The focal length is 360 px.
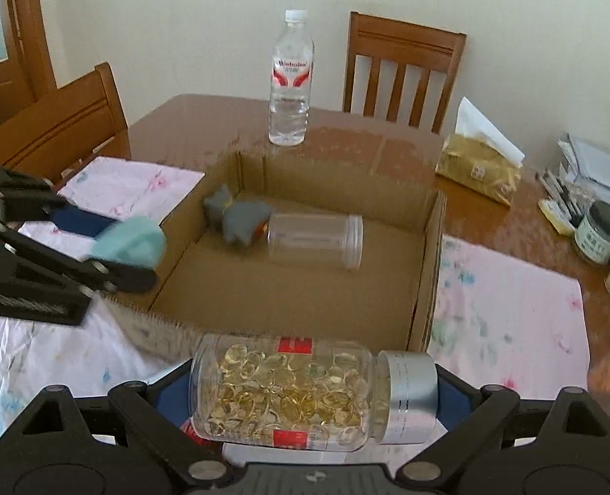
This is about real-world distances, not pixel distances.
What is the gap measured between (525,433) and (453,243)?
37.7 cm

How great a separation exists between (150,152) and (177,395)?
1.794 feet

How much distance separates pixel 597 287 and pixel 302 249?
1.372 feet

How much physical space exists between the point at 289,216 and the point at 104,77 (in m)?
0.538

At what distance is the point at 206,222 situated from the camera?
401mm

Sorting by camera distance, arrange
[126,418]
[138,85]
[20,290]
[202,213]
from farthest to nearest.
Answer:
[138,85]
[202,213]
[20,290]
[126,418]

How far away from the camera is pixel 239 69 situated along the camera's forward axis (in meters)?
1.314

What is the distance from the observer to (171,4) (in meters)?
1.170

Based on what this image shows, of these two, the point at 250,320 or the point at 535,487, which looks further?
the point at 250,320

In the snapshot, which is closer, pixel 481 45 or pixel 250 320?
pixel 250 320

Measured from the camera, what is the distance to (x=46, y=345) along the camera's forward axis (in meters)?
0.295

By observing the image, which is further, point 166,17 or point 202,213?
point 166,17

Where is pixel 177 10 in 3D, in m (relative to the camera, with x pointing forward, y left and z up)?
(1.188, 0.521, 0.981)

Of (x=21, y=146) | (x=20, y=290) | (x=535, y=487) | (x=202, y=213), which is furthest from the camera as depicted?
(x=21, y=146)

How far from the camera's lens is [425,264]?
355 millimetres

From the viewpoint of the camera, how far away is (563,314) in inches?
13.69

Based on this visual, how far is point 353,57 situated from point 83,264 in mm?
1189

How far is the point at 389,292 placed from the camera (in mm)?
348

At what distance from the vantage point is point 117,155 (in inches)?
21.91

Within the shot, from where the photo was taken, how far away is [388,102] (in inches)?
46.86

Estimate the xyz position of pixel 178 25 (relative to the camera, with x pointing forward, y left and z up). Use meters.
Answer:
(1.231, 0.522, 0.932)

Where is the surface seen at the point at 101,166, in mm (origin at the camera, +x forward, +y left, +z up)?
(526, 337, 142)

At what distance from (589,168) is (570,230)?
68.2 centimetres
